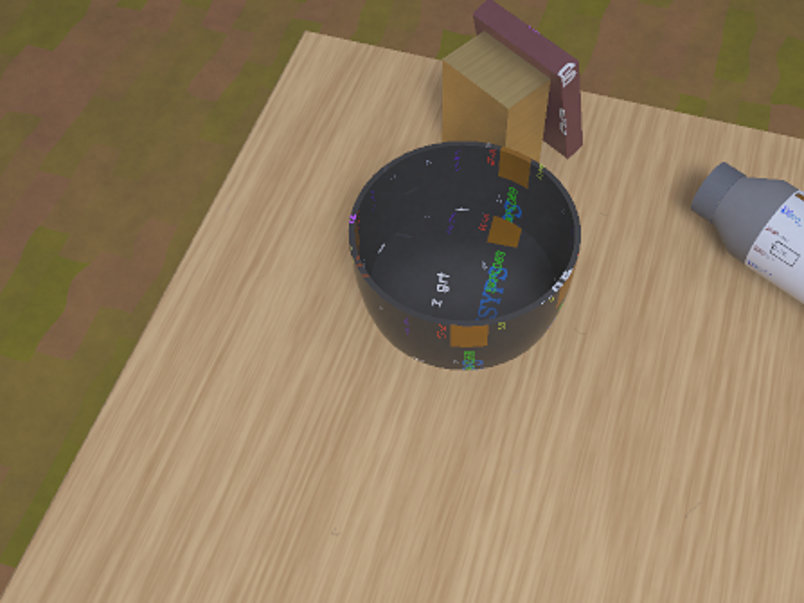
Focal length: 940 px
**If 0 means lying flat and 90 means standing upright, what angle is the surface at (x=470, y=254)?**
0 deg

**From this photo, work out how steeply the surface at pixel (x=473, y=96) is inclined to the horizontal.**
89 deg

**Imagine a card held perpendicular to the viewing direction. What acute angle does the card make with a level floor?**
34 deg

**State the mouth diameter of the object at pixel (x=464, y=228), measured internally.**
11 cm

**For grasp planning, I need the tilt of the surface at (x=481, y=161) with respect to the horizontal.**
89 deg

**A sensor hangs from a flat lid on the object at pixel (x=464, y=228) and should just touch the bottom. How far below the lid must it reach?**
5 cm

